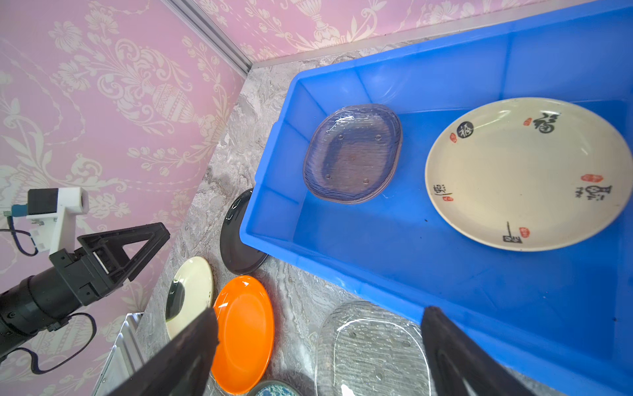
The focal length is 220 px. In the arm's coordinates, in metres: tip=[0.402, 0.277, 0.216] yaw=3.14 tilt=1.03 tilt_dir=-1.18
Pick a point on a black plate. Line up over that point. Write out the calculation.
Black plate: pixel (242, 259)
Where the gripper would land: (386, 313)
Error right in the picture ≈ -0.278 m
Error up in the picture ≈ 0.080 m
Picture right, in the arm's axes = (cos(yaw), sin(yaw)) = (cos(3.14), sin(3.14)) = (-1.000, 0.002)
Picture up, in the arm's axes = (-sin(yaw), cos(yaw)) = (-0.002, -1.000)
Move = error right · picture right + error up · picture up = -0.278 · (-1.000, 0.002) + 0.080 · (-0.002, -1.000) = (0.278, -0.081) m
New position = tip + move = (0.402, 0.277) + (0.278, -0.081) = (0.680, 0.196) m
Length of the move = √(0.278² + (-0.081)²) = 0.290 m
Already lined up (within 0.02 m)? 0.290 ≥ 0.02, so no
